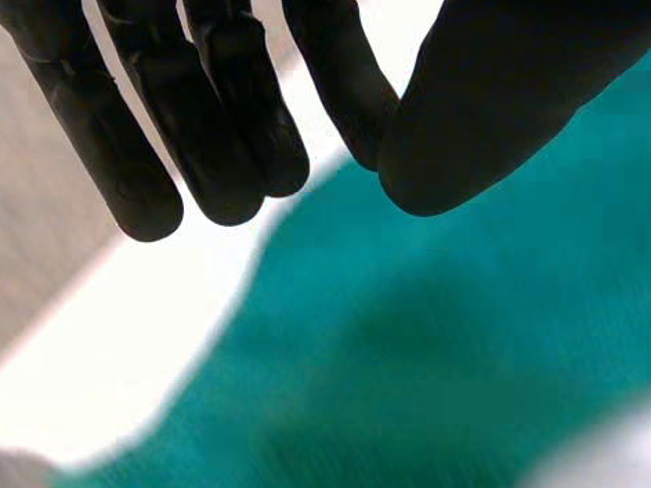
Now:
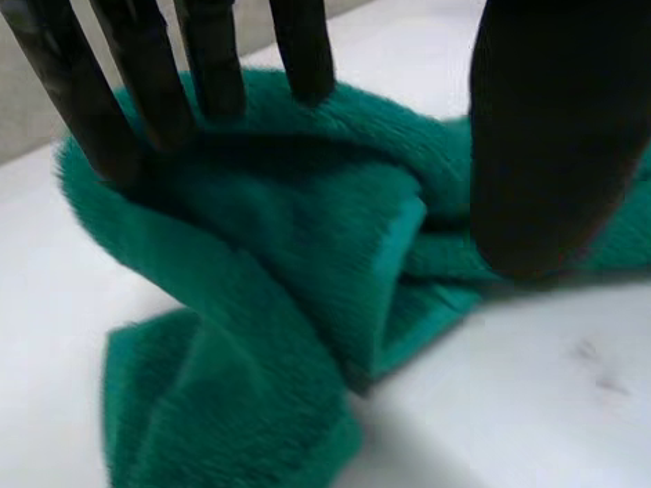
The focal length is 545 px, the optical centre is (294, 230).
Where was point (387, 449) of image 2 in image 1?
out of view
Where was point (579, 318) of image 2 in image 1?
out of view
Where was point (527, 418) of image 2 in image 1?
out of view
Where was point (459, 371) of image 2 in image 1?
out of view
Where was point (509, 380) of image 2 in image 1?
out of view
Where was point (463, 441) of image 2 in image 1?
out of view
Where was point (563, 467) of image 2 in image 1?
out of view
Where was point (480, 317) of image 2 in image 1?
out of view
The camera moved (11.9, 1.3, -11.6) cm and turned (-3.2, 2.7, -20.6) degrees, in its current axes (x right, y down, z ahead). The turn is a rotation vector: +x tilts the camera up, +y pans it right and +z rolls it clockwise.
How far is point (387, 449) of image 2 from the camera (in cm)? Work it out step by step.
In image 1: out of view, so can't triangulate
Depth ≈ 19.4 cm
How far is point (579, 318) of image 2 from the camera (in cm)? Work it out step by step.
In image 1: out of view, so can't triangulate
Depth ≈ 21.9 cm
